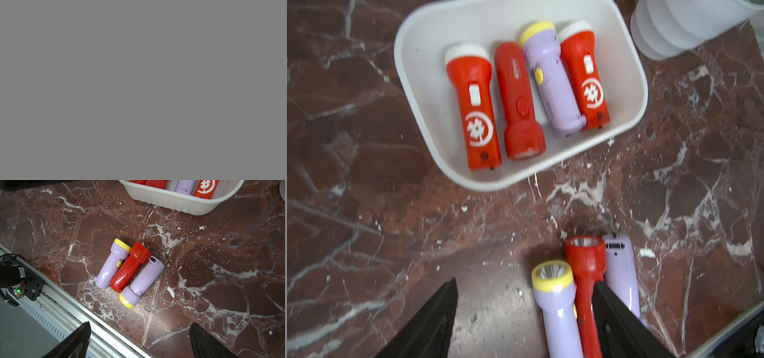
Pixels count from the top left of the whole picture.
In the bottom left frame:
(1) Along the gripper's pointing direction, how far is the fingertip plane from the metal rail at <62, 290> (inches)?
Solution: About 7.3 inches, forward only.
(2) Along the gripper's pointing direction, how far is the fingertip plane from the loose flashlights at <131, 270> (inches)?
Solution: About 5.7 inches, forward only.
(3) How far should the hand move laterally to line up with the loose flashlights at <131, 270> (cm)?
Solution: 2.0 centimetres left or so.
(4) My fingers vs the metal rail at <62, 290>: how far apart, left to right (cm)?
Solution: 24.1 centimetres left to line up with the metal rail at <62, 290>.
